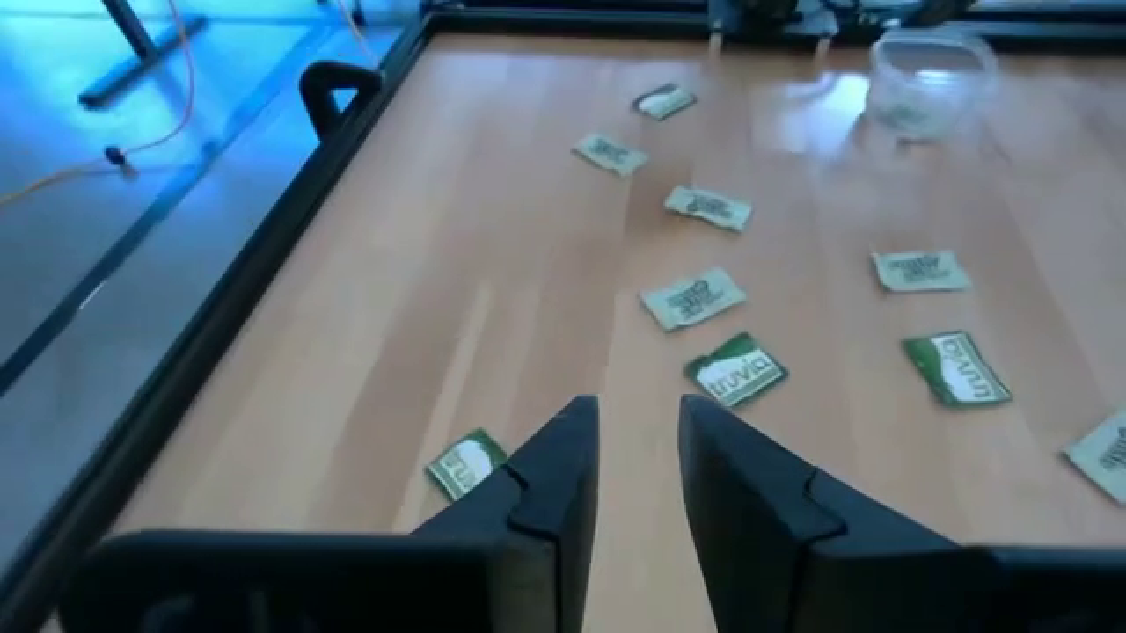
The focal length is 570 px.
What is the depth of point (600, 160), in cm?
47.5
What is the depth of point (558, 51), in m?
0.597
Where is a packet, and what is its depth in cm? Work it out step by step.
Pixel: (461, 470)
Opposite edges: (438, 486), (493, 440)
Span in the image = √((493 − 438)² + (486 − 440)²) = 72 px
Real span ≈ 3.8 cm
Distance = focal length × real span ÷ span in the image = 570 × 3.8 ÷ 72 = 30.1 cm
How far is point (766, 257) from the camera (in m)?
0.397
